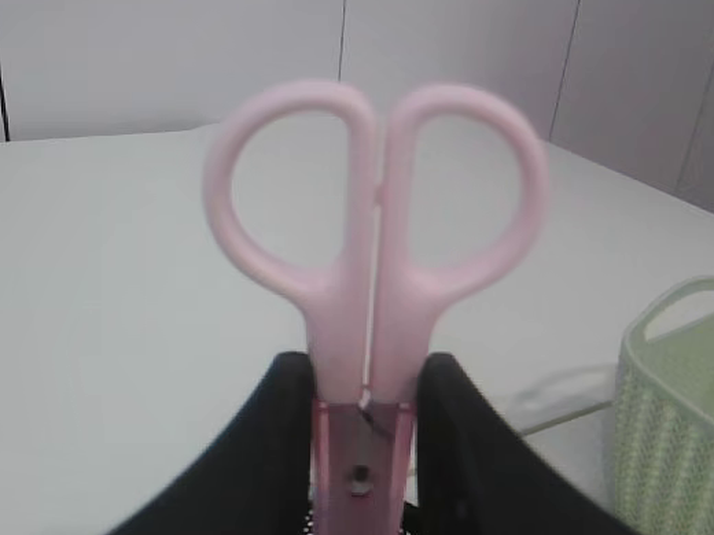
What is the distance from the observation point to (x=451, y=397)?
0.101 metres

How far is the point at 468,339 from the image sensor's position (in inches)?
17.60

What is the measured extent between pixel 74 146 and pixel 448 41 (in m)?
0.503

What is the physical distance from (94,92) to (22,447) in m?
0.519

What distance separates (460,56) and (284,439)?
0.911 meters

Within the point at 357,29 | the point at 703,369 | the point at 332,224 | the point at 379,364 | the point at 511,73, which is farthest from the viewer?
the point at 511,73

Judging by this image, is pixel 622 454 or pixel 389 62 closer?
pixel 622 454

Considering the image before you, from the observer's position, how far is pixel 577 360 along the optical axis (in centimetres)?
43.7

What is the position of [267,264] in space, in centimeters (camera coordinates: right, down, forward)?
(-1.4, -0.1, 10.6)

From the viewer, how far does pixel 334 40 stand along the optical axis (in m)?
0.849

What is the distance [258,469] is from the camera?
0.083 meters

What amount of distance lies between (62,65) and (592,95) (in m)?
0.754

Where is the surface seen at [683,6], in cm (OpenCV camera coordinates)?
(50.8, -40.8, 104.0)

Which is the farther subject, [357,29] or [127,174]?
[357,29]

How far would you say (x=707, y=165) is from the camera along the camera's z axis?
1.176 m

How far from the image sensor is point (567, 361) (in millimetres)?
435

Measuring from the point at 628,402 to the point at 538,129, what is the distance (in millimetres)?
806

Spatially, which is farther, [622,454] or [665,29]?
[665,29]

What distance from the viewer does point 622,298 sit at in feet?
1.694

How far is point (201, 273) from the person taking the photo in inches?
19.54

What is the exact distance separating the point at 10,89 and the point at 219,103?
0.227 metres

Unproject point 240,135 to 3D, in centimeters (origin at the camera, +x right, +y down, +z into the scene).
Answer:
(-1.7, -2.0, 9.8)

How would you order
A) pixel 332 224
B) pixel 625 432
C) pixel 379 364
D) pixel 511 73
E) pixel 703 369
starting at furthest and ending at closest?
1. pixel 511 73
2. pixel 332 224
3. pixel 703 369
4. pixel 625 432
5. pixel 379 364
